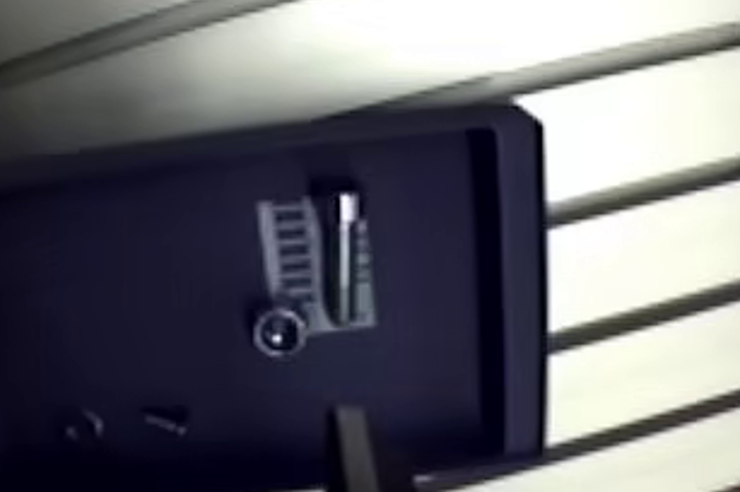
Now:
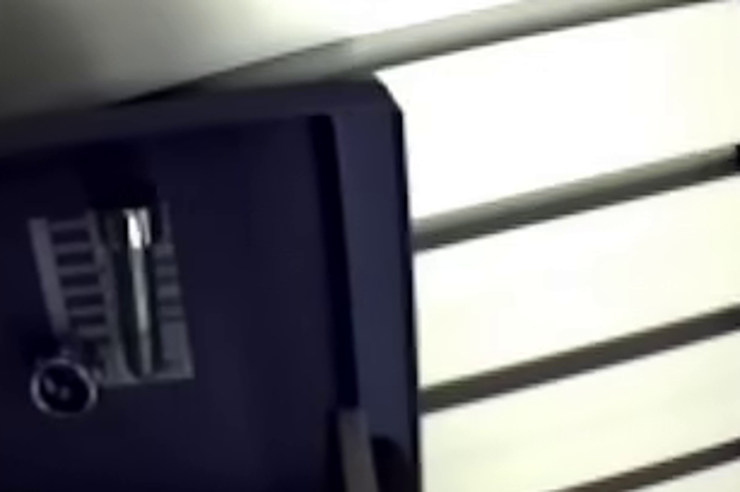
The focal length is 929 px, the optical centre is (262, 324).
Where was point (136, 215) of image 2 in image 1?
[348, 197]
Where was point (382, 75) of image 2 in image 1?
[517, 100]
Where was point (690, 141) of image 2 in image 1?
[728, 148]
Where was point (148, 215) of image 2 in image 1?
[358, 198]
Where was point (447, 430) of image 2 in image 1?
[555, 370]
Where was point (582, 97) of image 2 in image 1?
[653, 117]
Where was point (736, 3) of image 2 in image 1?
out of view
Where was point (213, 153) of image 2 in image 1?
[398, 155]
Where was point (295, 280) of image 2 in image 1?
[452, 251]
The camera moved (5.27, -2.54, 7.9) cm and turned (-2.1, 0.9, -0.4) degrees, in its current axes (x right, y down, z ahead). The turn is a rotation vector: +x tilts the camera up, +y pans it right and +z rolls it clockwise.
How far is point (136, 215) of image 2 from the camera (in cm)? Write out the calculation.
In image 1: (348, 197)
Lens distortion: small
Without the rotation = (348, 197) rotated by (2.1, -0.9, 0.4) degrees = (335, 163)
Parallax in x = 335 - 136 = 199 px
Pixels from centre = 335 - 262 = 73 px
Depth = (focal length * move right - pixels from centre * move ahead) / parallax = (929 * 5.27 - 73 * 7.9) / 199 = (4895.83 - 576.7) / 199 = 4319.13 / 199 = 21.7 cm
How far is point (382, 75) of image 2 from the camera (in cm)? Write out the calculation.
In image 1: (517, 100)
Lens distortion: too large to triangulate
Depth by eye: about 22.0 cm
